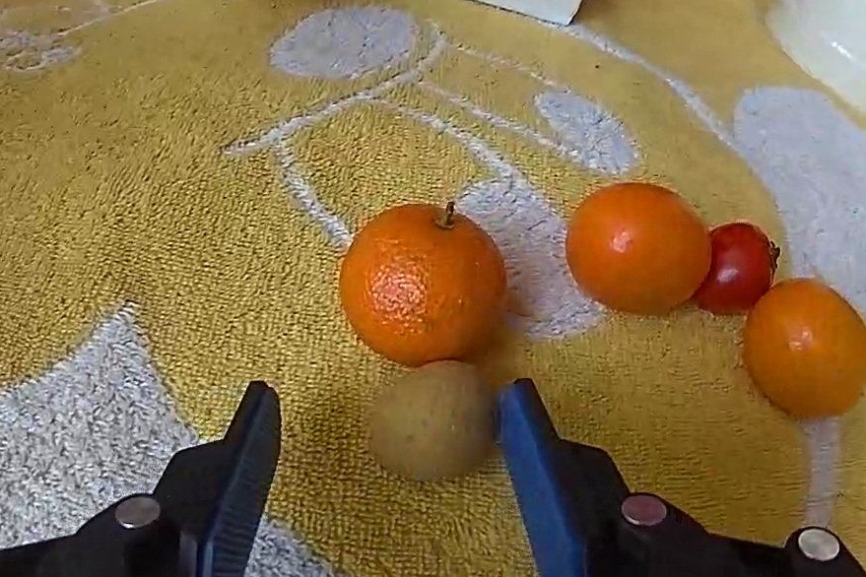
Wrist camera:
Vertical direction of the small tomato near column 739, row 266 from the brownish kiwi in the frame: up
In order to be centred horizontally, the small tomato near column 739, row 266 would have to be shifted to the left.
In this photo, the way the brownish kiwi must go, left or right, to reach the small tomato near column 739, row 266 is right.
